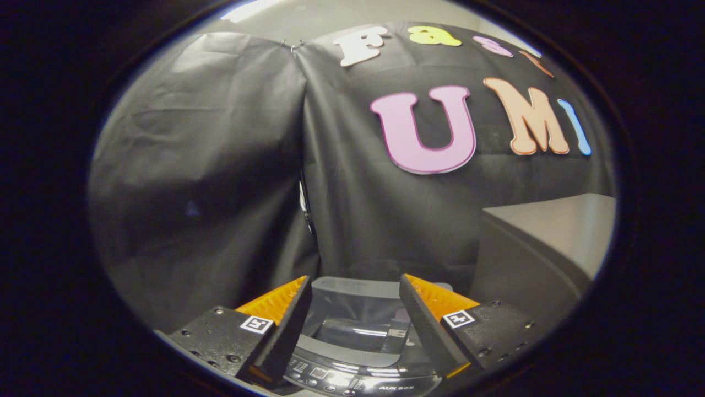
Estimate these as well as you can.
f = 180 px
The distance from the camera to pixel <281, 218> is 531 millimetres.
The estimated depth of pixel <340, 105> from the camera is 580 millimetres.
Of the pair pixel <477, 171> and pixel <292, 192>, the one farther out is pixel <292, 192>.
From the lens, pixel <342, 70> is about 534 millimetres away.
